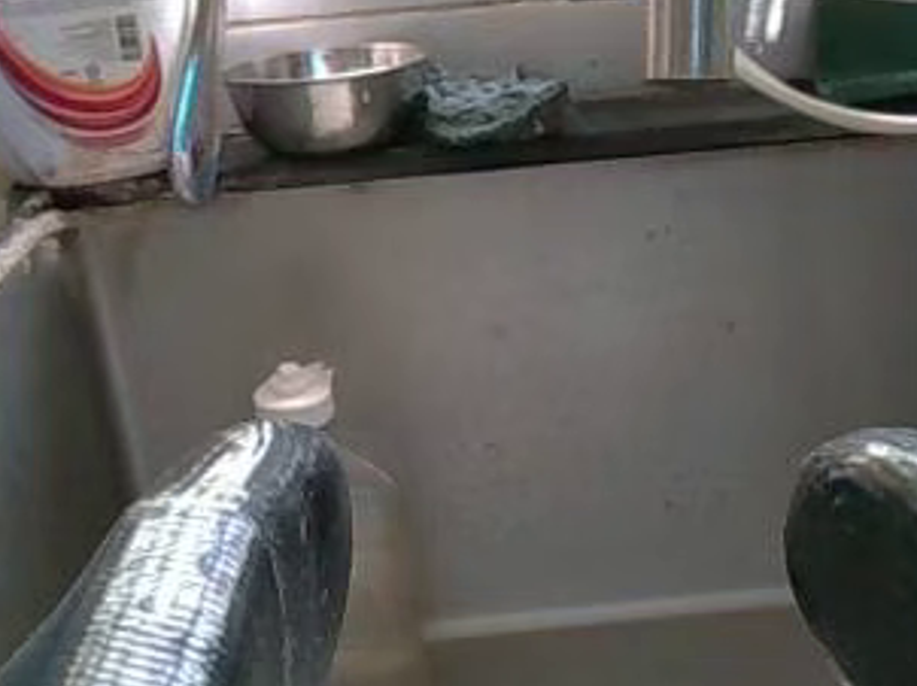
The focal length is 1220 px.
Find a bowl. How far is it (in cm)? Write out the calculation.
Pixel: (308, 104)
Edges: (238, 111), (416, 91)
Apparent span = √((416 − 238)² + (111 − 91)²) = 179 px
True span ≈ 7.1 cm
Distance = focal length × true span ÷ apparent span = 1220 × 7.1 ÷ 179 = 48.4 cm
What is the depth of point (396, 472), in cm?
54.2
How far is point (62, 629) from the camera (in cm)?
6.5
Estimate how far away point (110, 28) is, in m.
0.459
